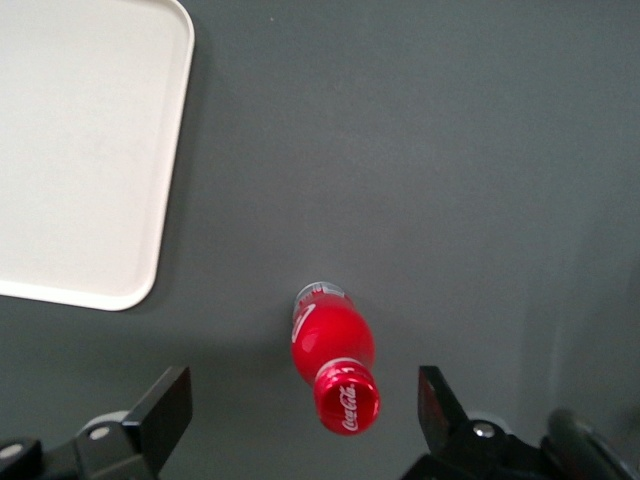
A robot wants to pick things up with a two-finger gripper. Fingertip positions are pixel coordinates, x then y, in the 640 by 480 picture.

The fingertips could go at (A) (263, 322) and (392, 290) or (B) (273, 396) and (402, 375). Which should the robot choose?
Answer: B

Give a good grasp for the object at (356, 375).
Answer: [[288, 393], [387, 357]]

